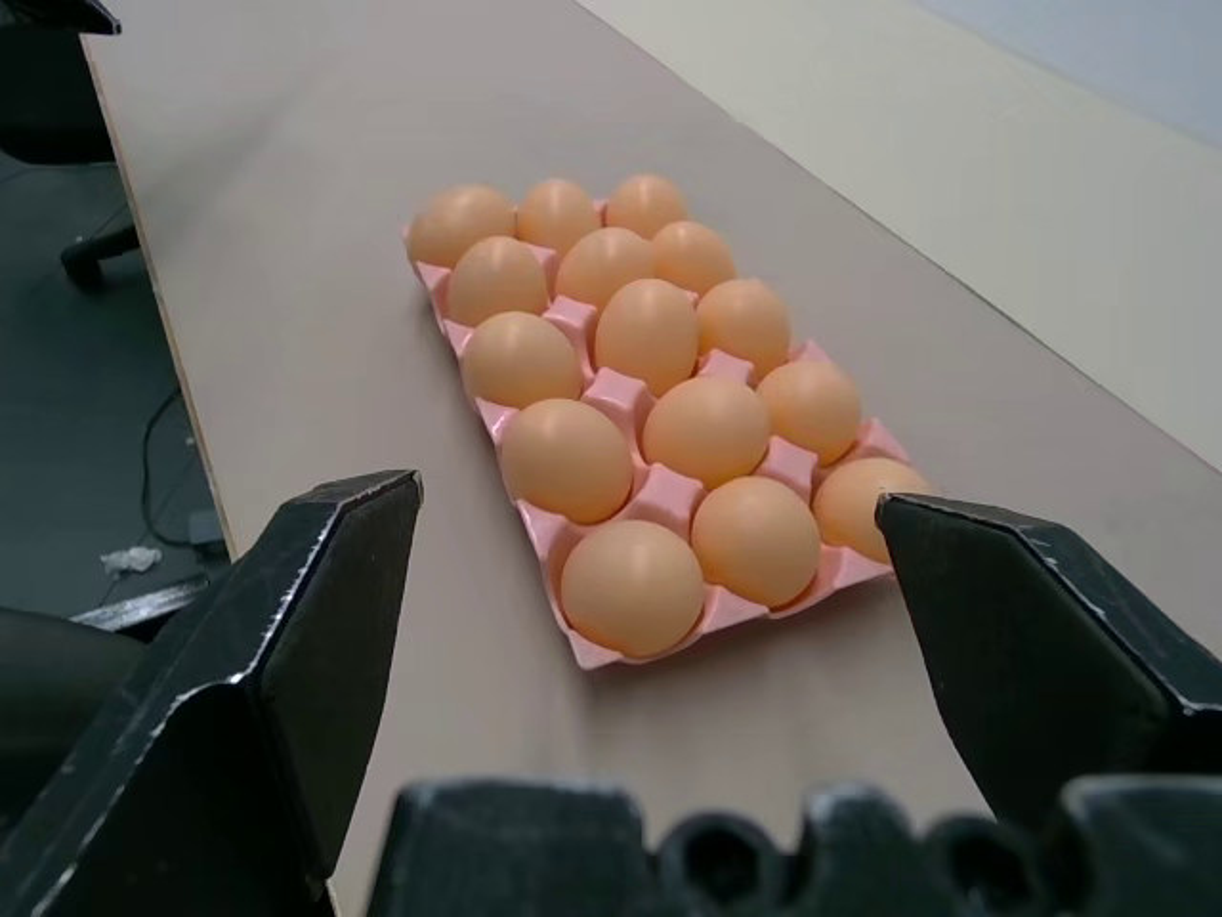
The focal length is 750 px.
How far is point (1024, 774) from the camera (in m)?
0.072
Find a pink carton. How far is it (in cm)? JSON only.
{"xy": [663, 497], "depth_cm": 24.0}
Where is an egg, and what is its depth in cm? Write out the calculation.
Pixel: (631, 581)
Edge pixels: (571, 556), (697, 619)
Size in the image = √((697 − 571)² + (619 − 556)²) = 141 px
Real size ≈ 4.1 cm
Depth = focal length × real size ÷ size in the image = 750 × 4.1 ÷ 141 = 21.8 cm
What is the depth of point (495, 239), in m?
0.301
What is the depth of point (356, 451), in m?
0.285
